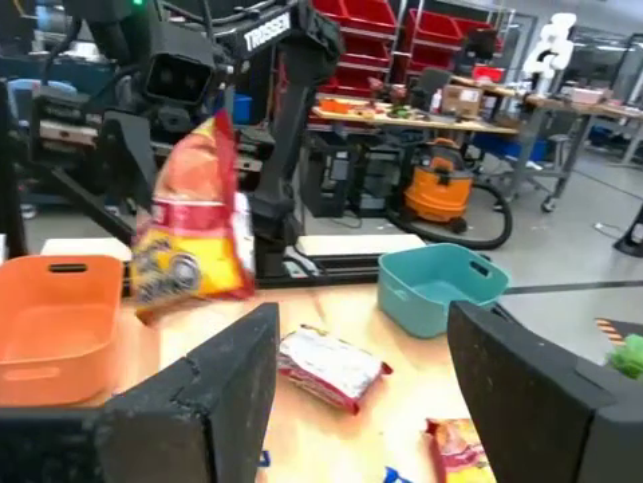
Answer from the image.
Between the spot at (291, 81) and the spot at (87, 243), the lens is nearest to the spot at (291, 81).
Between the spot at (468, 78) and the spot at (612, 32), the lens is nearest to the spot at (468, 78).
distance from the spot at (555, 263) to the spot at (87, 243) is roughly 297 cm
Measured point to point, the spot at (414, 132) and the spot at (291, 81) are 288 cm apart.
The estimated distance from the spot at (612, 32) to the spot at (468, 78) is 211 cm.
